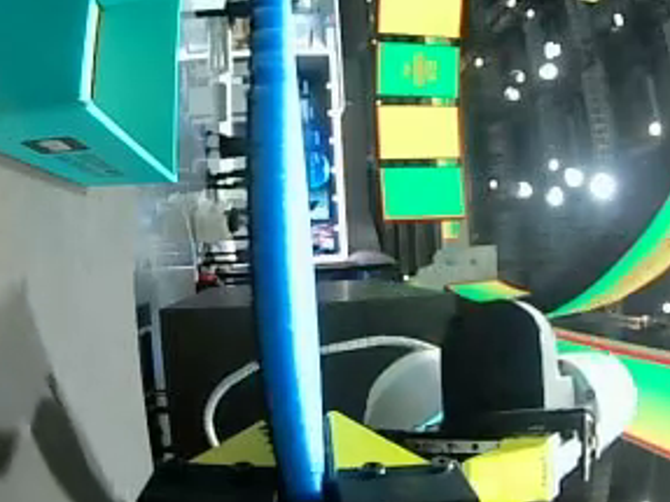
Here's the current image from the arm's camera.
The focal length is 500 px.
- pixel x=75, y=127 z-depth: 14.2in
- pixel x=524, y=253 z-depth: 256.3in
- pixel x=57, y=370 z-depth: 20.7in
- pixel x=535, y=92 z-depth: 242.1in
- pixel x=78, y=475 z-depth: 21.1in
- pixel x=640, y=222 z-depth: 179.7in
